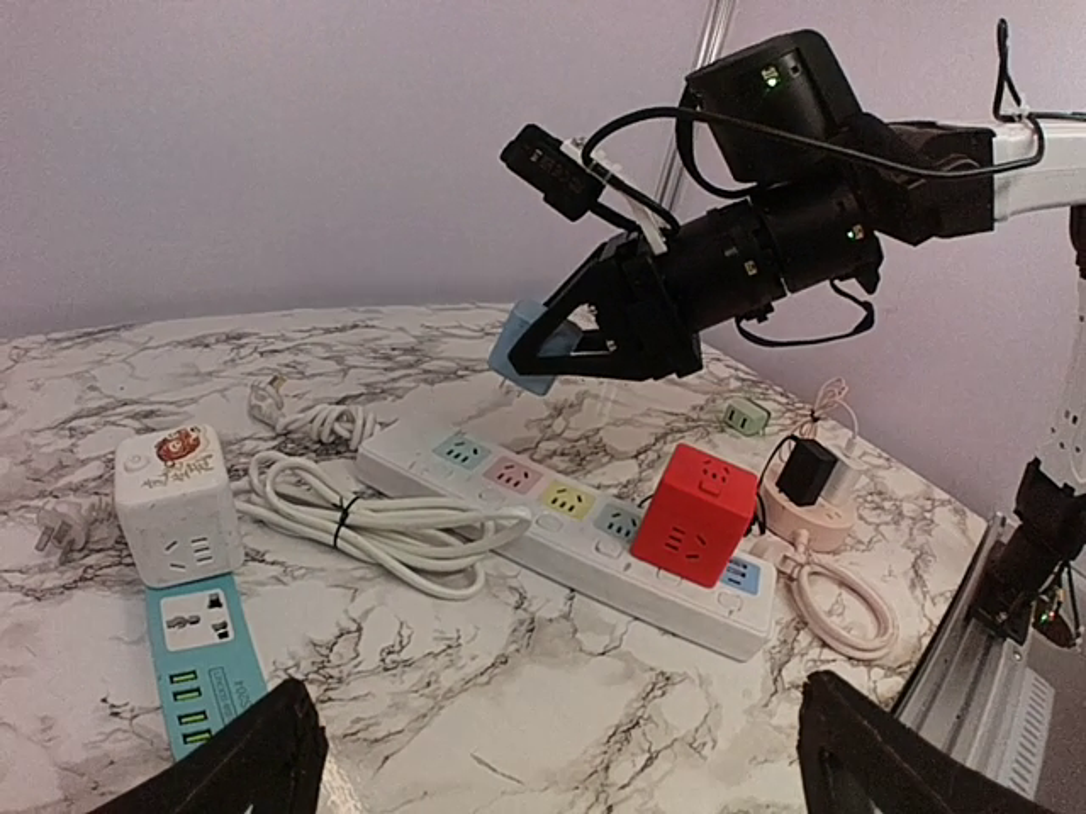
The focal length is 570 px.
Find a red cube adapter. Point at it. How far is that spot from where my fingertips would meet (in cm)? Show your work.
Where the fingertips would meet: pixel (559, 716), depth ≈ 9.3 cm
Red cube adapter: pixel (699, 516), depth ≈ 32.3 cm
Forward = object depth - fingertip depth = 32.3 - 9.3 = 23.0 cm
Right of the fingertips ≈ 8.4 cm
Down from the fingertips ≈ 0.4 cm
Total distance = √(forward² + right² + down²) = √(23.0² + 8.4² + 0.4²) = 24.5 cm
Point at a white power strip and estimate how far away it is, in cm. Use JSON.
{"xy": [582, 533], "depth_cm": 36.2}
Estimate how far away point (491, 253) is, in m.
0.83
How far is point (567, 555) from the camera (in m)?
0.34
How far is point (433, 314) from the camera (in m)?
0.74
